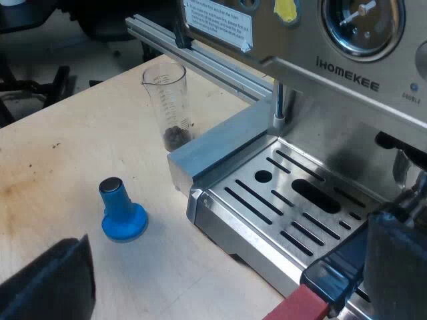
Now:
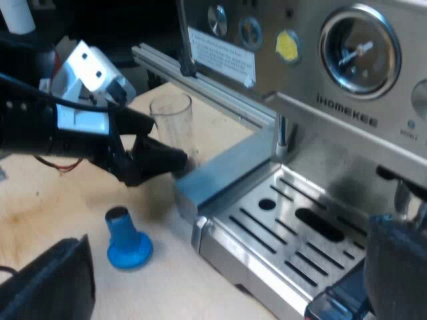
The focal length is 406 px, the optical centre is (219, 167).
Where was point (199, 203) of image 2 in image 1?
[194, 175]
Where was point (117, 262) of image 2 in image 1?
[112, 233]
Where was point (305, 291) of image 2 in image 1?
[300, 260]
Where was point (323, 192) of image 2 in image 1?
[321, 164]
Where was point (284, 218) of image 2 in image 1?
[281, 189]
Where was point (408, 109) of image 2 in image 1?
[411, 71]
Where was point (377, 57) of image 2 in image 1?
[379, 17]
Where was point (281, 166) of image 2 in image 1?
[278, 138]
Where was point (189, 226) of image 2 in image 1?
[184, 197]
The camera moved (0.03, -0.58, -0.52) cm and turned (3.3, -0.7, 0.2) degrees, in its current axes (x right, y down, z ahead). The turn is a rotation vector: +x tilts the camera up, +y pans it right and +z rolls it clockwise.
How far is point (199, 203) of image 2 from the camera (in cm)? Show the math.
Same point in image 1: (194, 175)
Lens distortion: small
Without the rotation = (194, 175) rotated by (-3.3, 0.7, -0.2) degrees = (199, 199)
Disparity in y = 199 - 203 = -4 px, too small to triangulate
Depth ≈ 45.9 cm
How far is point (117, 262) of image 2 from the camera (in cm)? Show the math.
Same point in image 1: (112, 233)
Lens distortion: small
Without the rotation = (112, 233) rotated by (-3.3, 0.7, -0.2) degrees = (116, 257)
Disparity in y = 257 - 262 = -5 px, too small to triangulate
Depth ≈ 45.6 cm
